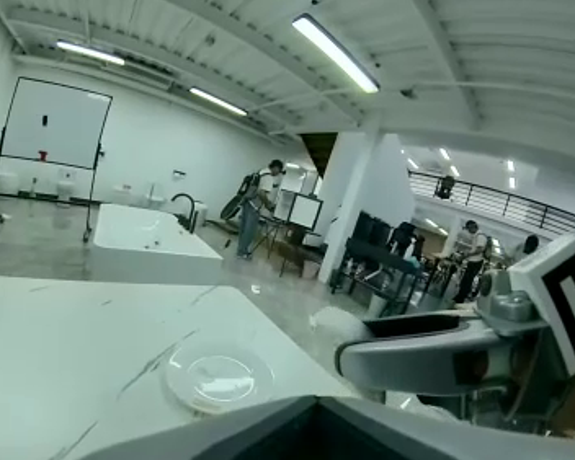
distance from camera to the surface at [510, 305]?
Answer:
about 10.9 cm
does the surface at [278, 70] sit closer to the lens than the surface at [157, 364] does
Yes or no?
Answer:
no
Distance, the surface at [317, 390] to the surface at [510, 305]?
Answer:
about 32.7 cm
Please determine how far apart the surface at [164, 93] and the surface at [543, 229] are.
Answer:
about 863.5 cm
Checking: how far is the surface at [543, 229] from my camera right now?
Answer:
about 405.6 cm
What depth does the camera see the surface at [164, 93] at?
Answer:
about 444.2 cm
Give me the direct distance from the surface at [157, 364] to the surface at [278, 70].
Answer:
about 419.8 cm
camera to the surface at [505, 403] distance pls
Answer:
about 9.1 cm
